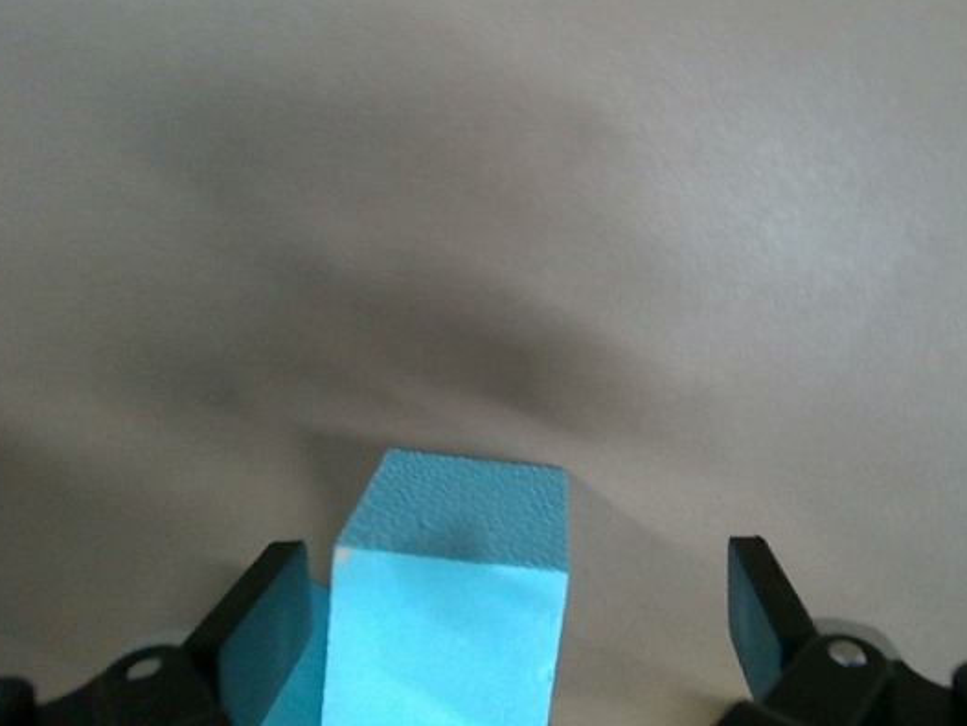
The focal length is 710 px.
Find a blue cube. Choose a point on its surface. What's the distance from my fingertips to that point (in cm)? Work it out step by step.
Where the fingertips would meet: pixel (520, 546), depth: about 16.4 cm
Blue cube: pixel (455, 596), depth: about 18.0 cm
Forward = object depth - fingertip depth = 18.0 - 16.4 = 1.6 cm
Right of the fingertips: about -1.8 cm
Down from the fingertips: about 1.9 cm
Distance = sqrt(forward^2 + right^2 + down^2) = sqrt(1.6^2 + (-1.8)^2 + 1.9^2) = 3.1 cm
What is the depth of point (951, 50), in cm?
21.0
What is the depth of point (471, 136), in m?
0.214
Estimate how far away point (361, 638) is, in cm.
18.1
